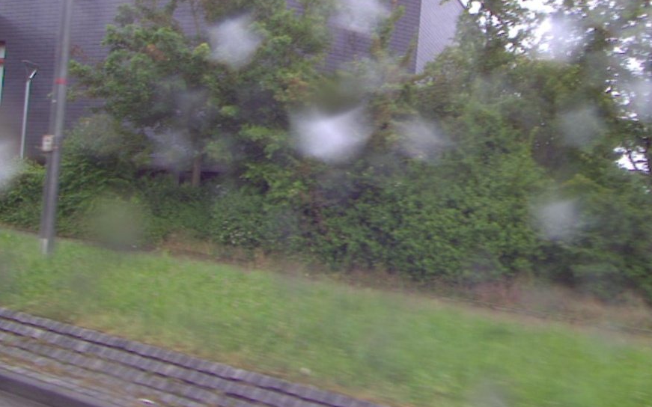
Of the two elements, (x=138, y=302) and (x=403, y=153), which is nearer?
(x=138, y=302)

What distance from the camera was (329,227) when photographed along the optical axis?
14956mm

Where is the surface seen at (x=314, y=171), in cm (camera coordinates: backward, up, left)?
(-1551, 63, 23)

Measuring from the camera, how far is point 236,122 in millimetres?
16272

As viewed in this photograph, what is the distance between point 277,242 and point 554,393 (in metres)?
10.5

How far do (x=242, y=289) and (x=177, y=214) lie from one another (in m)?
9.22

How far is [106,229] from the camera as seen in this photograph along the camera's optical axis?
16931mm

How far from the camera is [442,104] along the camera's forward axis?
53.4ft

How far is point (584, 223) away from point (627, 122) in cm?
261

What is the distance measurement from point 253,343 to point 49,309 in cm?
231

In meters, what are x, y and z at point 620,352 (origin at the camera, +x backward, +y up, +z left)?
(-6.76, -1.35, -2.77)

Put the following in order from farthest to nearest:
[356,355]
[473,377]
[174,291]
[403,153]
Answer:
[403,153], [174,291], [356,355], [473,377]

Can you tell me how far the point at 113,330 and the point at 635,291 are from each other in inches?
400

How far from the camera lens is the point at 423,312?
26.8 feet

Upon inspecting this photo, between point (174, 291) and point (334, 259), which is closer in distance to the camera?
point (174, 291)

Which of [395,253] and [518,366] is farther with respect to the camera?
[395,253]

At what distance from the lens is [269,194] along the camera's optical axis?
16.0m

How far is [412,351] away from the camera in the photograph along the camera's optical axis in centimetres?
601

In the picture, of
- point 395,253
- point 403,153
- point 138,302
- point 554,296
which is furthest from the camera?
point 403,153

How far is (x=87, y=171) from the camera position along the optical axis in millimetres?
17663

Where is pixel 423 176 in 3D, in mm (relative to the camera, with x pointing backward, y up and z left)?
(-14857, 521, -1974)

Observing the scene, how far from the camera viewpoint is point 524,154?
14019 millimetres

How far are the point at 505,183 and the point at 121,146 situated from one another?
339 inches
